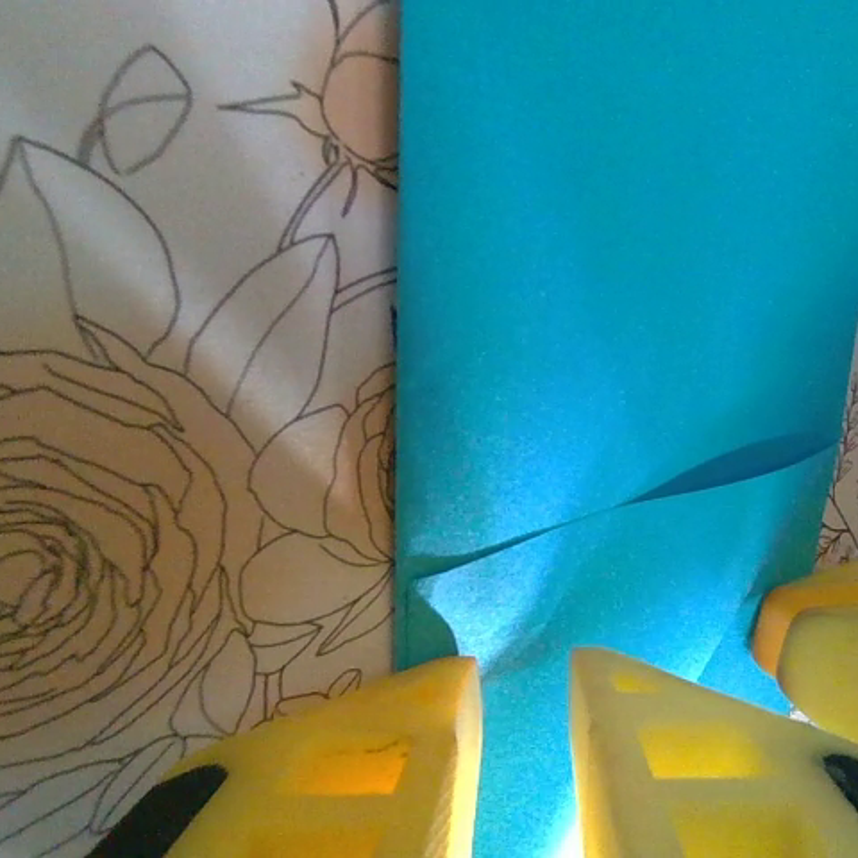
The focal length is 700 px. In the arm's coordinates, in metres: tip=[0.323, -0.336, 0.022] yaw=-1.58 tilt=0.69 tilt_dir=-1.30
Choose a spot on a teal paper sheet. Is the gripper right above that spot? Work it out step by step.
Teal paper sheet: at (640, 179)
Spot straight below the gripper: (505, 671)
Gap right in the picture: about 0.021 m
Gap up in the picture: about 0.064 m
Picture right, in the arm's axes = (cos(yaw), sin(yaw)) = (cos(-1.58), sin(-1.58)) = (-0.009, -1.000)
Picture up, in the arm's axes = (-sin(yaw), cos(yaw)) = (1.000, -0.009)
Move = gap right * picture right + gap up * picture up = 0.021 * (-0.009, -1.000) + 0.064 * (1.000, -0.009) = (0.064, -0.022) m
New position = tip + move = (0.323, -0.336) + (0.064, -0.022) = (0.387, -0.358) m
Length of the move = sqrt(0.064^2 + (-0.022)^2) = 0.068 m
Lined up (within 0.02 m)? 0.068 >= 0.02, so no
